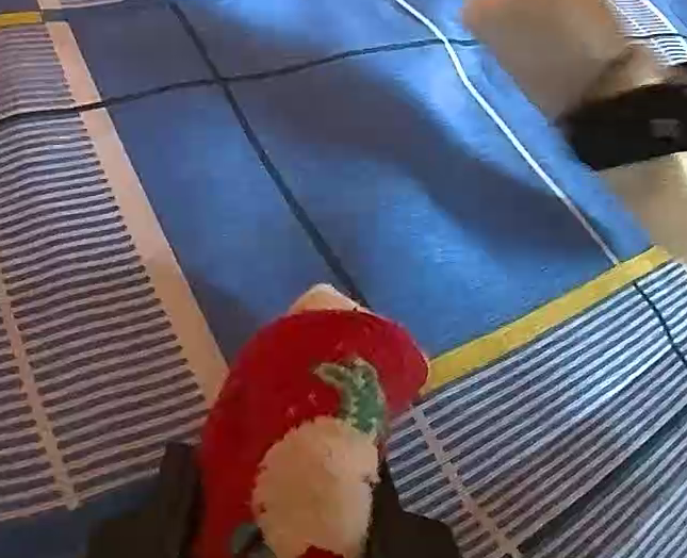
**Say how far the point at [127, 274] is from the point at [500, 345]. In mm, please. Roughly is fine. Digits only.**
96

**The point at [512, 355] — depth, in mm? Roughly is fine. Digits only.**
168

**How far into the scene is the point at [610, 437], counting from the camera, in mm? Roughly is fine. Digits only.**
163

